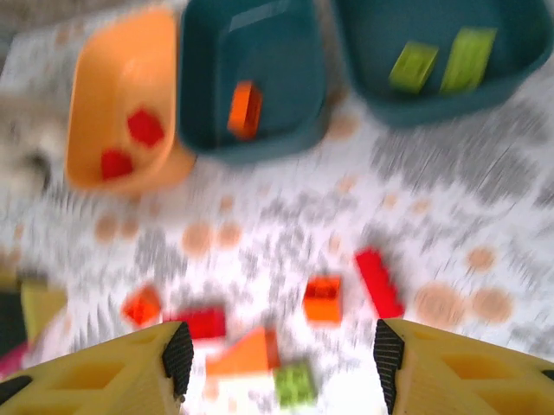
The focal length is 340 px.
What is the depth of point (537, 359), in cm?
6.7
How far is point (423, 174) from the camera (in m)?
0.33
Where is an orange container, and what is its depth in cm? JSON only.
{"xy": [125, 71], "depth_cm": 50.4}
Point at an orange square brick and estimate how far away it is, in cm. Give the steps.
Location: (322, 303)
Edge pixels: (322, 277), (322, 322)
Size in pixels = 322 - 277 = 45 px
Physical size ≈ 4.0 cm
Distance from the camera = focal length · physical size / size in pixels = 340 · 4.0 / 45 = 30.2 cm
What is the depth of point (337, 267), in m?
0.33
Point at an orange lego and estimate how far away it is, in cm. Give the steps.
Location: (243, 123)
Edge pixels: (231, 107), (259, 112)
Size in pixels = √((259 - 231)² + (112 - 107)²) = 28 px
Physical size ≈ 3.3 cm
Distance from the camera = focal length · physical size / size in pixels = 340 · 3.3 / 28 = 40.1 cm
